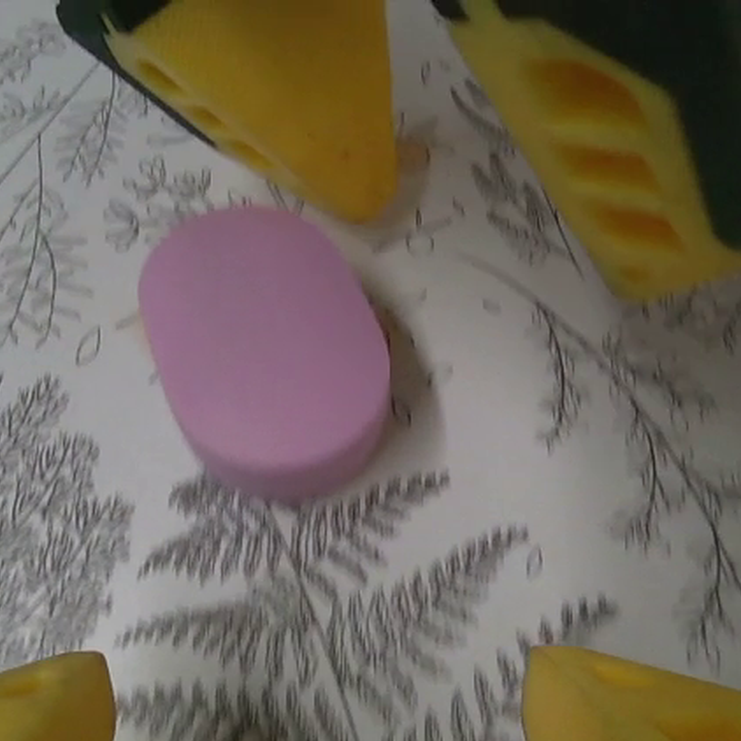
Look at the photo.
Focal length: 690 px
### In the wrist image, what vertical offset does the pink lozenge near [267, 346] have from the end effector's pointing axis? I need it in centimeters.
3.2 up

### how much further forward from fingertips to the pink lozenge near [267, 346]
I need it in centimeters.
4.7

